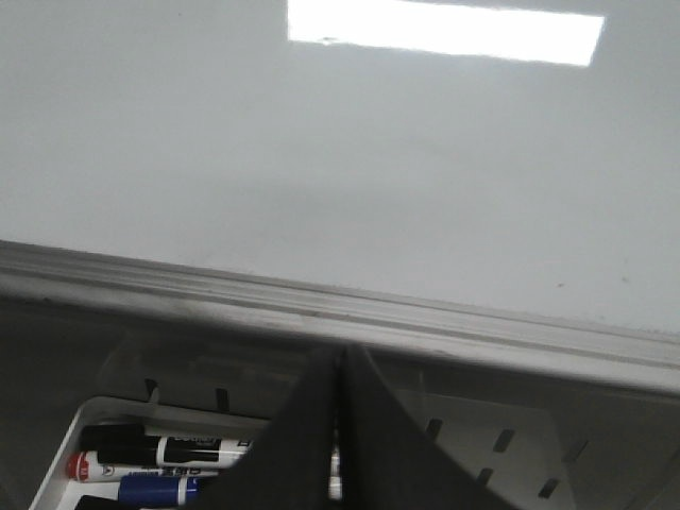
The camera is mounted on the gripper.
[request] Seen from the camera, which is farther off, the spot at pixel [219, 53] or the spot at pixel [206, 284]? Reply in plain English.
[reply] Of the spot at pixel [219, 53] and the spot at pixel [206, 284], the one farther from the camera is the spot at pixel [219, 53].
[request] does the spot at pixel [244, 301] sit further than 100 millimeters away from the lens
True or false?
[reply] true
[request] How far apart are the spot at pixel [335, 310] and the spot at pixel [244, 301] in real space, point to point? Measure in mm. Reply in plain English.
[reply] The distance of the spot at pixel [335, 310] from the spot at pixel [244, 301] is about 29 millimeters.
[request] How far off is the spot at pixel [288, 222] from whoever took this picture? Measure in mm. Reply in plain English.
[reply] The range from the camera to the spot at pixel [288, 222] is 198 millimeters.
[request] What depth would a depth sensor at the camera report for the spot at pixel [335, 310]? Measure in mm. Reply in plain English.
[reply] The spot at pixel [335, 310] appears at a camera distance of 166 millimeters.
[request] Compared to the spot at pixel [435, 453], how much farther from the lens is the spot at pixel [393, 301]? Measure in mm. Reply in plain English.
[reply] Behind the spot at pixel [435, 453], at a greater camera distance, sits the spot at pixel [393, 301], by 104 millimeters.
